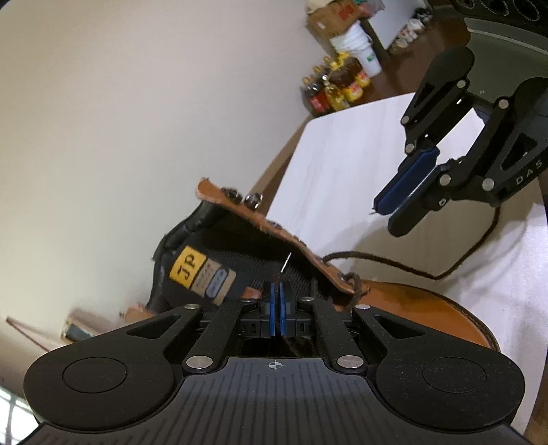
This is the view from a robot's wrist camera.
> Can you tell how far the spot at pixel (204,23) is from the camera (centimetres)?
Around 117.7 centimetres
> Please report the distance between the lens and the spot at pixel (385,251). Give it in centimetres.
Around 25.6 centimetres
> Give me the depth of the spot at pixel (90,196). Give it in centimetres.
Around 112.3 centimetres
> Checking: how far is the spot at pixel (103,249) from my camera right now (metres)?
Around 1.226 metres
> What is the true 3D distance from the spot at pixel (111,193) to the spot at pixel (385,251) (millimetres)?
Around 1398 millimetres
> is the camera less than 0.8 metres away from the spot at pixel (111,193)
No
